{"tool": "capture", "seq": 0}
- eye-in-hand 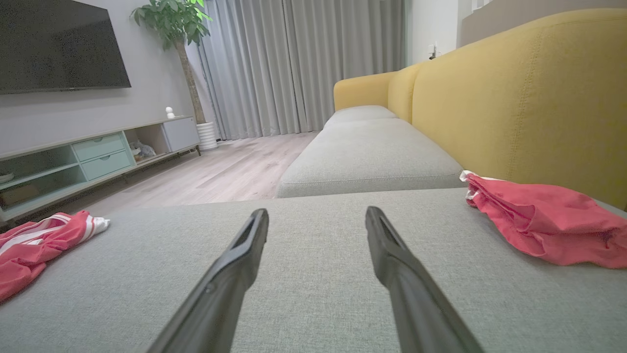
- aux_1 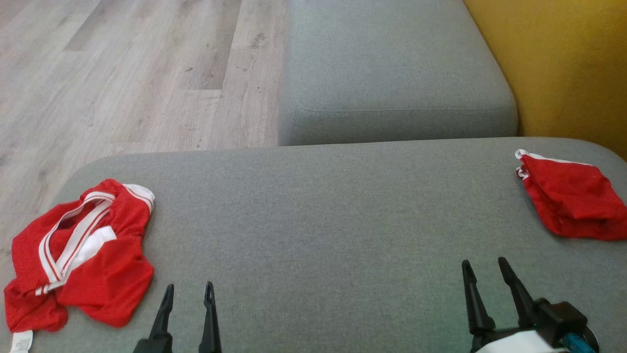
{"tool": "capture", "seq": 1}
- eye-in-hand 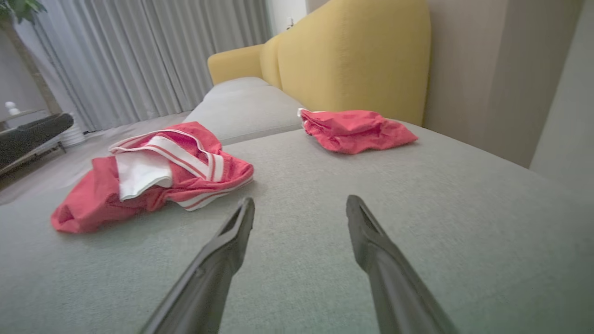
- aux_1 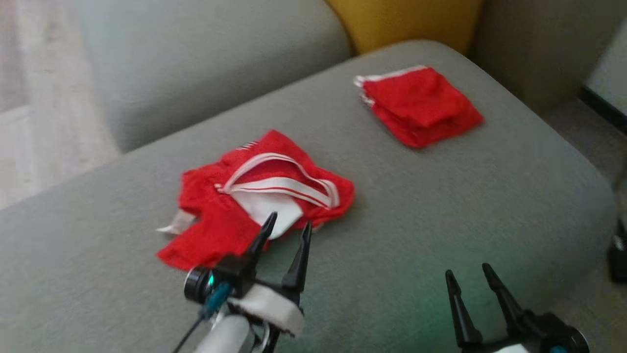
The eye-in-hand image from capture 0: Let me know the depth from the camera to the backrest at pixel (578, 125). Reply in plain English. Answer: Measured from the camera, the backrest at pixel (578, 125) is 0.47 m away.
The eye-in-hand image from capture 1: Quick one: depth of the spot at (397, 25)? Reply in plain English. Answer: The spot at (397, 25) sits 0.61 m from the camera.
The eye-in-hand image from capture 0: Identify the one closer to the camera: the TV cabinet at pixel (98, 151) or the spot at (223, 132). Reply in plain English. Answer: For the TV cabinet at pixel (98, 151) versus the spot at (223, 132), closer to the camera is the TV cabinet at pixel (98, 151).
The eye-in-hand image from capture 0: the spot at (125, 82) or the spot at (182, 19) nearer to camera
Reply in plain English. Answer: Weighing the spot at (125, 82) against the spot at (182, 19) for camera distance, the nearer is the spot at (125, 82).
